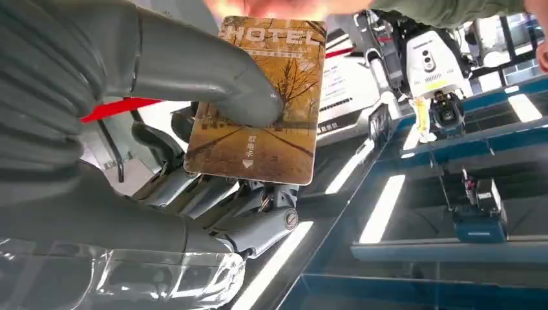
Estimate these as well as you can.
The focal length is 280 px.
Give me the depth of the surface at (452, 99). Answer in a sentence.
In camera coordinates, the surface at (452, 99) has a depth of 175.7 cm.
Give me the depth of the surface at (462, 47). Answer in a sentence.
In camera coordinates, the surface at (462, 47) has a depth of 161.6 cm.
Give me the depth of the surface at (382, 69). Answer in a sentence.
In camera coordinates, the surface at (382, 69) has a depth of 182.6 cm.
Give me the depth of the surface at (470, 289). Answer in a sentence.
In camera coordinates, the surface at (470, 289) has a depth of 178.7 cm.
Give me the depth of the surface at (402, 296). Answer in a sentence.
In camera coordinates, the surface at (402, 296) has a depth of 204.8 cm.
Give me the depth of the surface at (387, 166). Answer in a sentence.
In camera coordinates, the surface at (387, 166) has a depth of 383.1 cm.
